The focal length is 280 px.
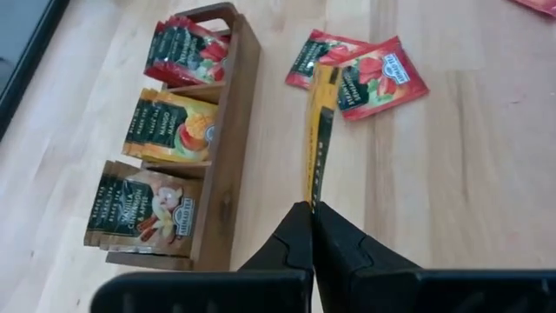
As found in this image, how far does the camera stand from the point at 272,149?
0.875ft

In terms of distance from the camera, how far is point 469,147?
0.212 metres

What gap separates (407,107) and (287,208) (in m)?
0.133

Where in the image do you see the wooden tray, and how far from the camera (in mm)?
[228, 165], 245 mm

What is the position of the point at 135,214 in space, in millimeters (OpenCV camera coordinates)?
(-112, 42, 216)

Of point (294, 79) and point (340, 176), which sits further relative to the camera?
point (294, 79)

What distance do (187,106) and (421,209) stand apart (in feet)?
0.708

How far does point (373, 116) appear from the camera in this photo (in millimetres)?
246

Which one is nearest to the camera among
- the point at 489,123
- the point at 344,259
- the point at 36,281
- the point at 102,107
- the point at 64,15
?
the point at 344,259

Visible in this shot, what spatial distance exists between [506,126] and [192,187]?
0.257 meters

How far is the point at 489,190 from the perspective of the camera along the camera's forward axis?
198mm

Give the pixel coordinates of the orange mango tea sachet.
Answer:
(319,129)

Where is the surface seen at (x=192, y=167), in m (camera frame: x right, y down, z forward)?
(-0.073, 0.007, 0.232)

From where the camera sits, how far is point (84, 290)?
0.279 metres

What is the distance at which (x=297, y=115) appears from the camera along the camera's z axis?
0.272 m

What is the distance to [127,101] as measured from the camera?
1.186ft

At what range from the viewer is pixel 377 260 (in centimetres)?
6.2

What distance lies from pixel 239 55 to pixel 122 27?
0.905 feet

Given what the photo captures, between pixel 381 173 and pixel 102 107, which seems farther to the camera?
pixel 102 107
